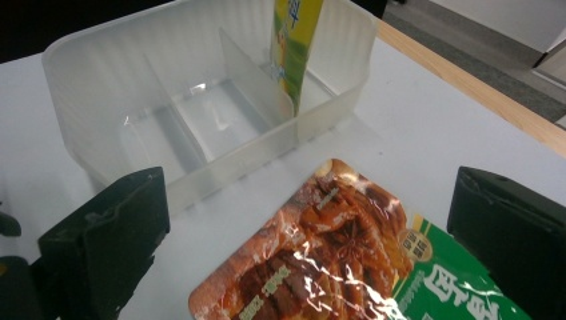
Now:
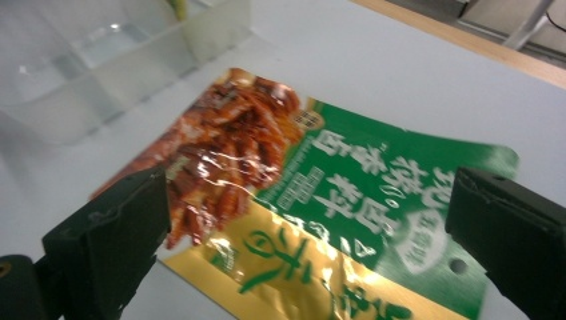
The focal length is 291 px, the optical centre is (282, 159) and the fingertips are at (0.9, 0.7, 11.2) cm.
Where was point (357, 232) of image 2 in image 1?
out of view
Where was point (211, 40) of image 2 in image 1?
[317, 126]
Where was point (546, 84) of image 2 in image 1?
out of view
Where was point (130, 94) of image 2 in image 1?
[231, 174]
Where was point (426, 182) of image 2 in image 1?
out of view
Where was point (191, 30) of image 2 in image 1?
[303, 120]
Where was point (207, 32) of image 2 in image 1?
[316, 120]
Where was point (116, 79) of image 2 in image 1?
[225, 165]
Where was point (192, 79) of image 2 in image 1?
[290, 160]
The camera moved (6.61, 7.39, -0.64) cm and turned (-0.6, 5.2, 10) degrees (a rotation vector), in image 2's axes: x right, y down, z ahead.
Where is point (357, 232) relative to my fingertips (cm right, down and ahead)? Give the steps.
Match in image 1: out of view, so can't triangulate
Estimated depth ≈ 17.0 cm
Right of the camera = (x − centre x) × depth ÷ focal length = (357 − 282) × 17.0 ÷ 291 = 4.4 cm
Down from the camera = (y − centre y) × depth ÷ focal length = (232 − 159) × 17.0 ÷ 291 = 4.3 cm
Offset = (right, down, depth) − fingertips = (4.4, 4.3, 17.0) − (0.9, 0.7, 11.2) = (3.5, 3.6, 5.8) cm
If I closed now, would that point be between the fingertips? no
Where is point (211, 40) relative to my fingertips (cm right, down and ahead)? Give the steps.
Match in image 1: (317, 126)
Lens distortion: small
With the camera's turn undone = (317, 126) rotated by (0.6, -5.2, -10) degrees = (284, 120)
Parallax in y = 120 − 40 = 80 px
Pixels from centre = 120 − 159 = -39 px
Depth = (focal length × move down − pixels from centre × move ahead) ÷ parallax = (291 × 7.39 − (-39) × (-0.64)) ÷ 80 = (2150.49 − 24.96) ÷ 80 = 2125.53 ÷ 80 = 26.6 cm
Right of the camera = (x − centre x) × depth ÷ focal length = (211 − 282) × 26.6 ÷ 291 = -6.5 cm
Down from the camera = (y − centre y) × depth ÷ focal length = (40 − 159) × 26.6 ÷ 291 = -10.9 cm
Offset = (right, down, depth) − fingertips = (-6.5, -10.9, 26.6) − (0.9, 0.7, 11.2) = (-7.4, -11.6, 15.4) cm
If I closed now, would that point be between the fingertips? no
